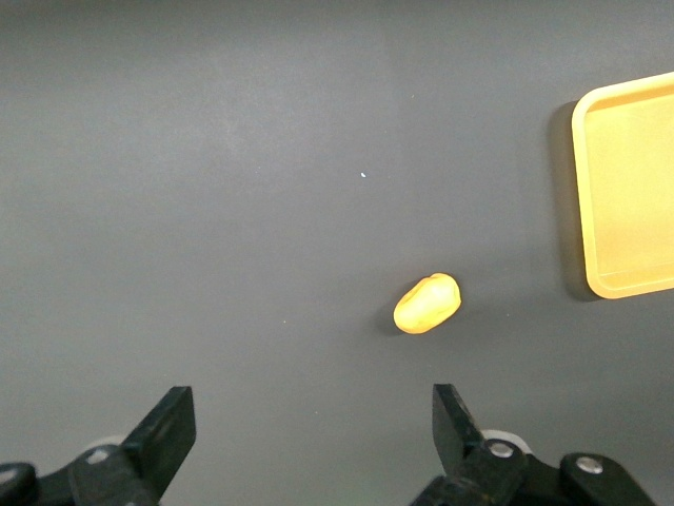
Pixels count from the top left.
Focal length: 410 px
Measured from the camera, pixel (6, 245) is 55.3 cm away.
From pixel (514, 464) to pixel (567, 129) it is 52.6 cm.
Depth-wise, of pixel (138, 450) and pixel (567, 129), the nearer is pixel (138, 450).
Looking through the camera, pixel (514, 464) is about 9.9 cm away.
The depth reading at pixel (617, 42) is 49.4 cm.
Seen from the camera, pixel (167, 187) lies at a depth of 53.6 cm.
